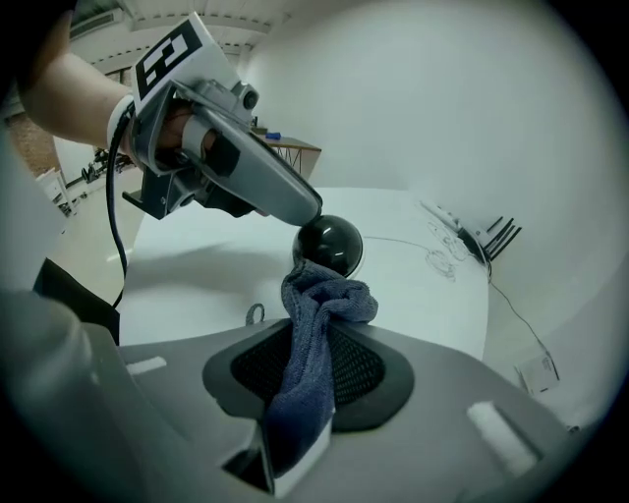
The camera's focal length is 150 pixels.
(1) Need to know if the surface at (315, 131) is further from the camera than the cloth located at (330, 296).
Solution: Yes.
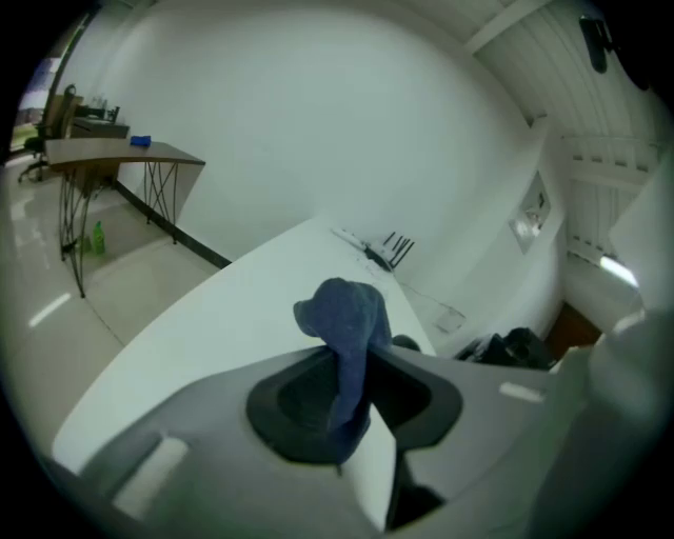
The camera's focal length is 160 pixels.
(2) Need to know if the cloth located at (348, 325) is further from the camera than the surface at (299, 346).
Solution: No.
